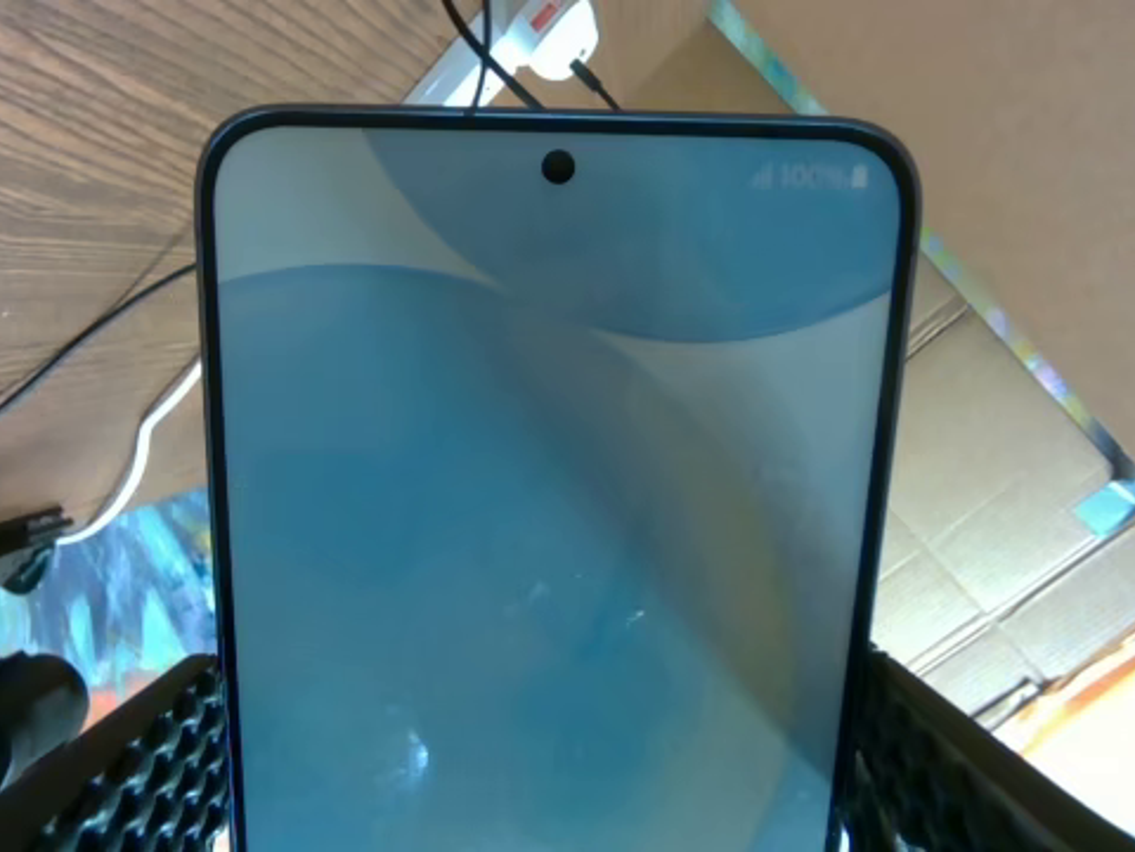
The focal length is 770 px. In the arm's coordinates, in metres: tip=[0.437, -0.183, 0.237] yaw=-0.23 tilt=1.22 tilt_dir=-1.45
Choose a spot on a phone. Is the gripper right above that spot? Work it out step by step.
Phone: at (556, 311)
Going straight down, the gripper lands at: (507, 699)
Offset right in the image ≈ 0.034 m
Offset up in the image ≈ 0.017 m
Image right, in the arm's axes = (cos(yaw), sin(yaw)) = (cos(-0.23), sin(-0.23)) = (0.974, -0.228)
Image up, in the arm's axes = (-sin(yaw), cos(yaw)) = (0.228, 0.974)
Move = offset right × image right + offset up × image up = 0.034 × (0.974, -0.228) + 0.017 × (0.228, 0.974) = (0.037, 0.009) m
New position = tip + move = (0.437, -0.183) + (0.037, 0.009) = (0.474, -0.174) m
Distance to move = √(0.037² + 0.009²) = 0.038 m
Lined up (within 0.02 m)? 0.038 ≥ 0.02, so no
